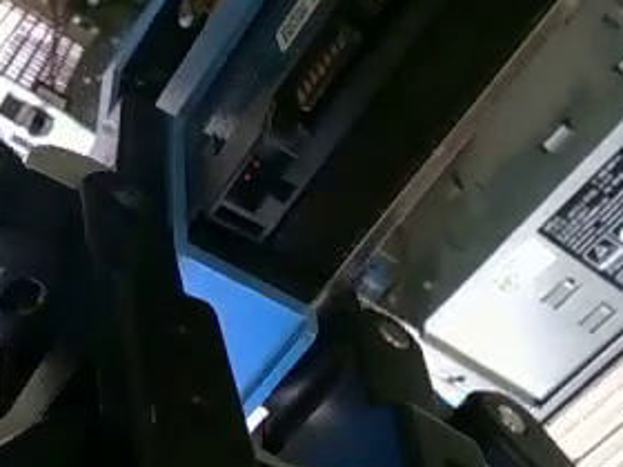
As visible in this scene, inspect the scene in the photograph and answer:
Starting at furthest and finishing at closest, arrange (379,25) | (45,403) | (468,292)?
1. (468,292)
2. (379,25)
3. (45,403)

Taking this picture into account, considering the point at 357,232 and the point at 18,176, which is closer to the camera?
the point at 18,176

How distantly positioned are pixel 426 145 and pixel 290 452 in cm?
4.7

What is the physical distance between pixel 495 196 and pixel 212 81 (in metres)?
0.231

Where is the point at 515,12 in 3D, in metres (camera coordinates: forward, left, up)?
(0.120, -0.026, 0.029)

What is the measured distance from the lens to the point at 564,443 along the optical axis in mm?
624

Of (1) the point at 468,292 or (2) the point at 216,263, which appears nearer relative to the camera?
(2) the point at 216,263

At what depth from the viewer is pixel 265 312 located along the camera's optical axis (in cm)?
12.6

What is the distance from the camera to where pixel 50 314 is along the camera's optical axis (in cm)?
10.5

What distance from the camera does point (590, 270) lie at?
13.74 inches

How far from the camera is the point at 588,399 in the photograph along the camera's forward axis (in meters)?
0.606

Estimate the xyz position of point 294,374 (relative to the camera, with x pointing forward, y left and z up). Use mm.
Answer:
(129, 3, -20)

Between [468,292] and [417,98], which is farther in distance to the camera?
[468,292]

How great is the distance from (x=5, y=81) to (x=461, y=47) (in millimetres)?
209

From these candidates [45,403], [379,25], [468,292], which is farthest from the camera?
[468,292]

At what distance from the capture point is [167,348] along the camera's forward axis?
3.42 inches

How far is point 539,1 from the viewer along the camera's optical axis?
11.9 centimetres

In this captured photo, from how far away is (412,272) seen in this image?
14.91 inches

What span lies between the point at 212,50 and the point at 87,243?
5.7cm

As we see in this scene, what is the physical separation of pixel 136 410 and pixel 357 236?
0.061 m

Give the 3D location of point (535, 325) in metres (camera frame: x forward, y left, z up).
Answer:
(0.359, -0.086, -0.036)

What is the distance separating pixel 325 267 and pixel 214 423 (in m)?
0.055

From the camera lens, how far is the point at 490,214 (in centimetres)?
35.6
